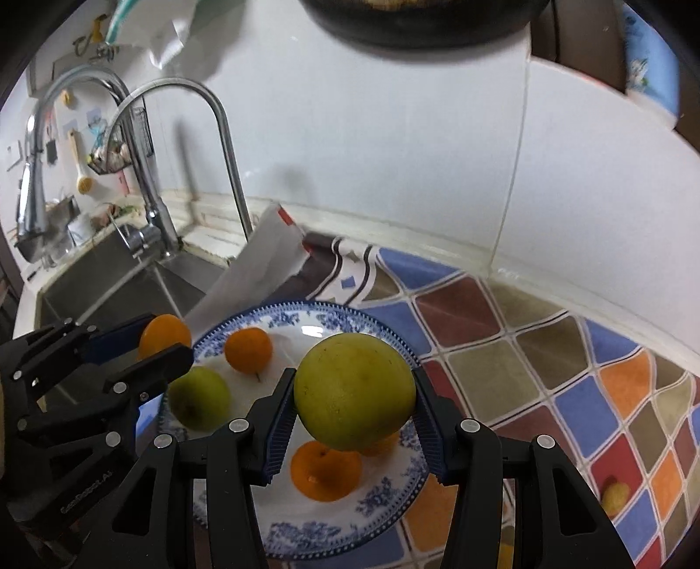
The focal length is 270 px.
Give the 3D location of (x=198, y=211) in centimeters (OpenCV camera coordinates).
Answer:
(-29.1, -17.0, 42.7)

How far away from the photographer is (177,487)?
50 millimetres

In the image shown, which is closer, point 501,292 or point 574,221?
point 574,221

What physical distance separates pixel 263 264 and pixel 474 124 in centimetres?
23.4

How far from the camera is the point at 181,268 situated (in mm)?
366

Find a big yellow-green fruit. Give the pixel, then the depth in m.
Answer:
(355, 392), 0.089 m

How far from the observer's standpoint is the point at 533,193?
0.568 ft

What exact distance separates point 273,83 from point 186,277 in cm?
29.2

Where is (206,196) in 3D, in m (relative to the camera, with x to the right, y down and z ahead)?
(-0.263, -0.188, 0.404)

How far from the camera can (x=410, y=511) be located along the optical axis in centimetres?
13.0

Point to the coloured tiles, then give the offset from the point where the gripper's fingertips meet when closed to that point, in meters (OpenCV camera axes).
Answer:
(547, 350), offset (0.182, 0.010, 0.075)

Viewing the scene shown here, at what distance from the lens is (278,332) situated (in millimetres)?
236

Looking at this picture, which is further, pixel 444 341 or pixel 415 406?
pixel 444 341

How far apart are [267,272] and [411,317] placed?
0.498 ft

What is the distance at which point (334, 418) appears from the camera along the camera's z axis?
3.46 inches

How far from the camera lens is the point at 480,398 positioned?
187 mm

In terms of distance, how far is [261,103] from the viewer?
239mm

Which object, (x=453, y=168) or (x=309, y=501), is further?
(x=453, y=168)

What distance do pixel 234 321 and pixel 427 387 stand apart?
0.199 meters
